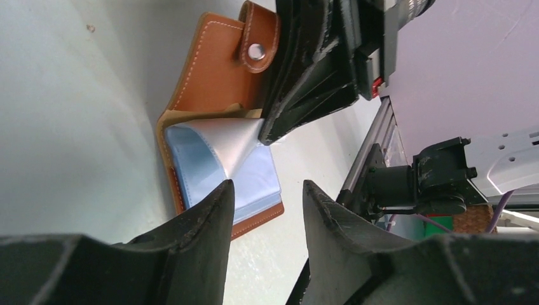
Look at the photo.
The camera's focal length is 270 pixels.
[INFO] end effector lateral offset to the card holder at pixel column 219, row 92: left by 0.03 m
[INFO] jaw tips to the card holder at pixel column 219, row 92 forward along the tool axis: 0.06 m
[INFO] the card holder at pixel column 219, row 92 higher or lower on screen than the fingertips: higher
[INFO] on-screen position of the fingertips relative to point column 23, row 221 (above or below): above
